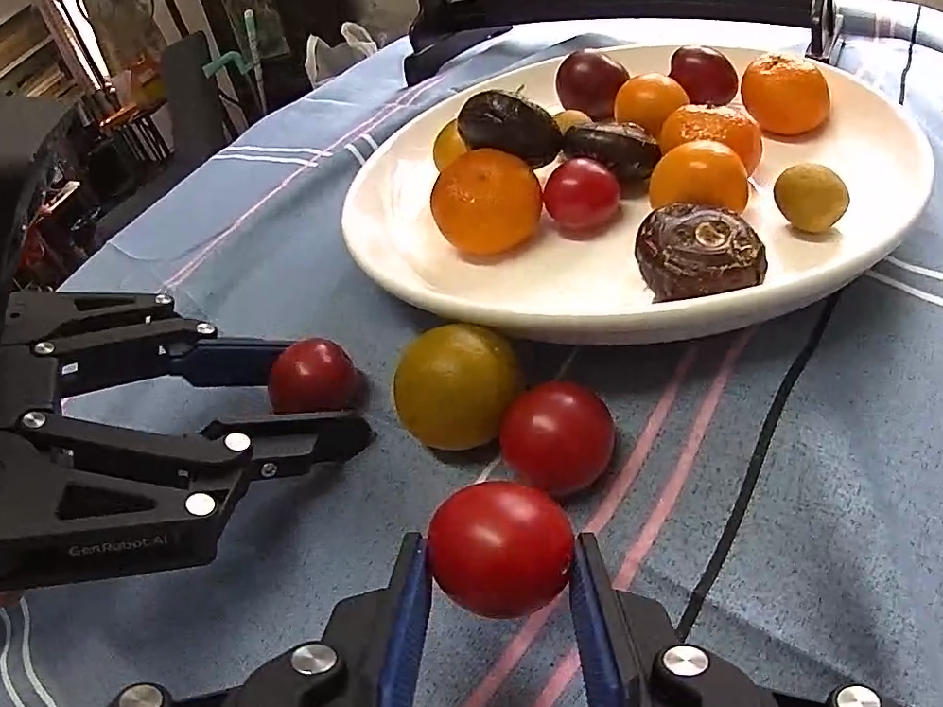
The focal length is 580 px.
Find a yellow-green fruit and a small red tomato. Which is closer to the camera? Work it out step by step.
Yellow-green fruit: pixel (458, 380), depth ≈ 15.8 cm
Small red tomato: pixel (499, 542), depth ≈ 10.9 cm
Compare the depths: 10.9 < 15.8
Closer to the camera: small red tomato
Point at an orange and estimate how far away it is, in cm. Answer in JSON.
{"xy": [783, 89], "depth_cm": 22.0}
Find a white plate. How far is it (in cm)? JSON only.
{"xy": [563, 290], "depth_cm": 20.6}
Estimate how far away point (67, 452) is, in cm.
12.5
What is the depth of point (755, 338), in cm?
16.9
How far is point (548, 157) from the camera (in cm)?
21.9
